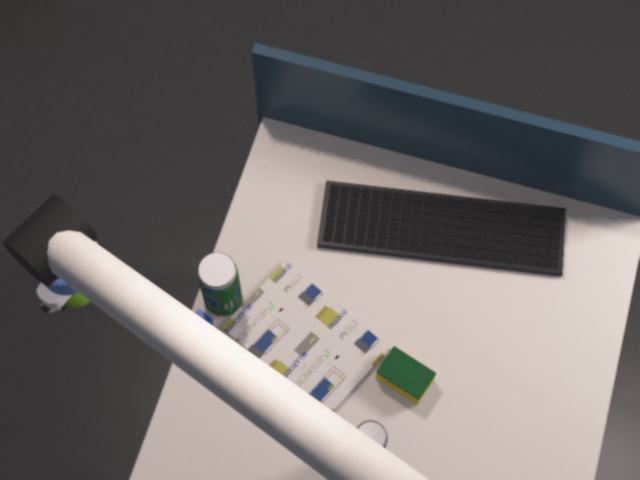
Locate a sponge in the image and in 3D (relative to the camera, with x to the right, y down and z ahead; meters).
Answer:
(405, 375), at (0.142, 0.224, 1.825)

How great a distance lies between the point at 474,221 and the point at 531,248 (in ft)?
0.36

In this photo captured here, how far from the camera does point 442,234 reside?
6.414ft

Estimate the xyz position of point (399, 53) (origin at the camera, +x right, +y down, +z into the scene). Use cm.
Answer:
(23.1, -54.1, 319.7)

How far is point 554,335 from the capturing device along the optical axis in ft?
6.21

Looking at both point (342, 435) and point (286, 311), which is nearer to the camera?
point (342, 435)

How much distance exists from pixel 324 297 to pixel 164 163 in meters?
1.26

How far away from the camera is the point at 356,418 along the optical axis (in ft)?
6.02

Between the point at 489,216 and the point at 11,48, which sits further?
the point at 11,48

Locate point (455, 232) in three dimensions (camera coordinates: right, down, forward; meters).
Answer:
(0.240, -0.013, 1.953)

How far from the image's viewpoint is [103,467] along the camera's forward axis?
271.4 cm

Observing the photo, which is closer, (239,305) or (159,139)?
(239,305)

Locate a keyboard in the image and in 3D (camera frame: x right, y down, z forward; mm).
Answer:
[443, 228], at (219, -20, 1956)

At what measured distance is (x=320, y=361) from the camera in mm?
1865

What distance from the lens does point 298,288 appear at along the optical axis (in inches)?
75.51

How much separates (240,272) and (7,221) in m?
1.26

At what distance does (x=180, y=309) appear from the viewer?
1213mm

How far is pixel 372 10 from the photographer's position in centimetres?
325.7

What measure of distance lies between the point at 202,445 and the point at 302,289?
1.041 feet
